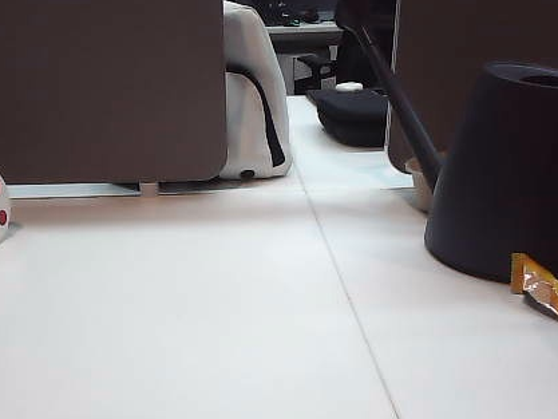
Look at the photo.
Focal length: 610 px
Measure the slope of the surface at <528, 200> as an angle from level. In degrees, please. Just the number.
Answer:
80
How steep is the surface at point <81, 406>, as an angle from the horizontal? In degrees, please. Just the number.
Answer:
0
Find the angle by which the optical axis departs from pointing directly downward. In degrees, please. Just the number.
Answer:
70
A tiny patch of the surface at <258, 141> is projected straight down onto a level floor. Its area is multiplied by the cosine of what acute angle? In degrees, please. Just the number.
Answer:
84
